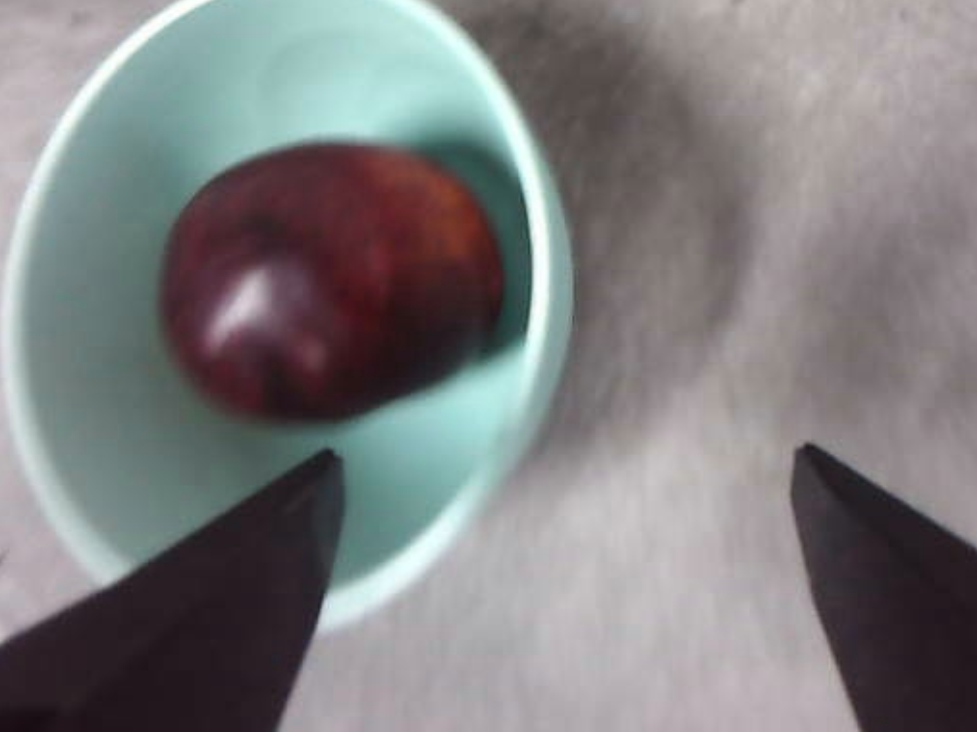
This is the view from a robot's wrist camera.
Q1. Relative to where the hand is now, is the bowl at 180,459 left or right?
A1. Left

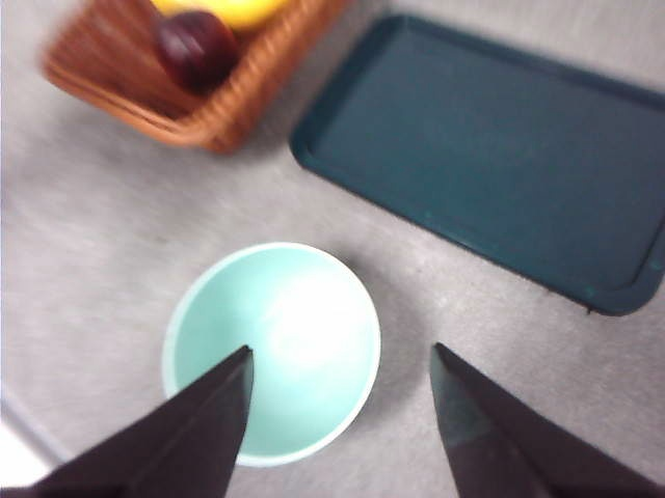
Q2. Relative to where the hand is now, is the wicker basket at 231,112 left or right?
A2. Left

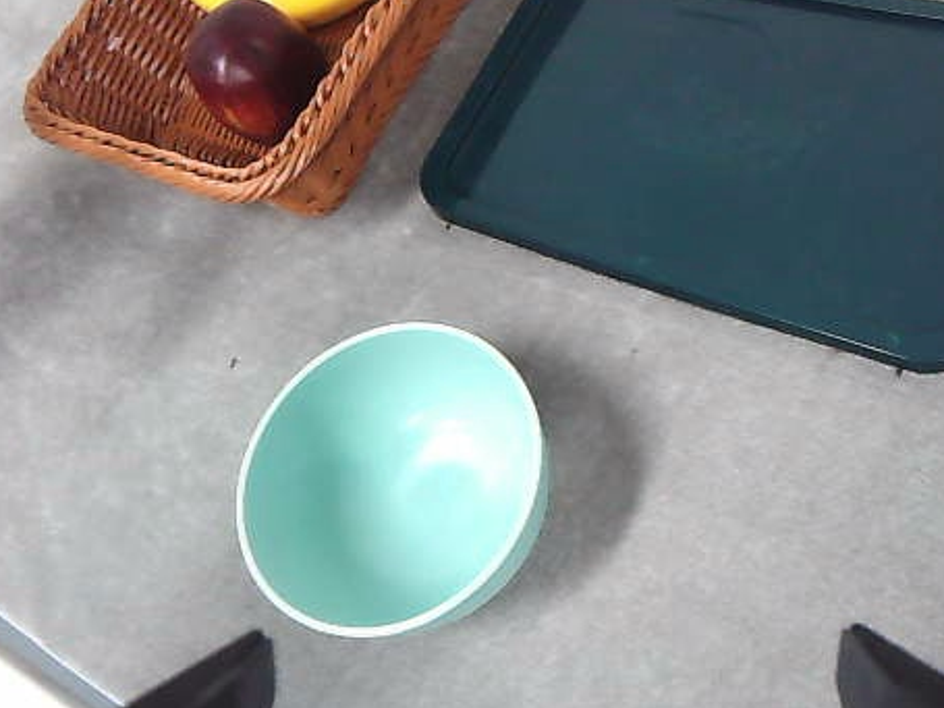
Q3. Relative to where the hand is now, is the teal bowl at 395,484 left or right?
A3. Left

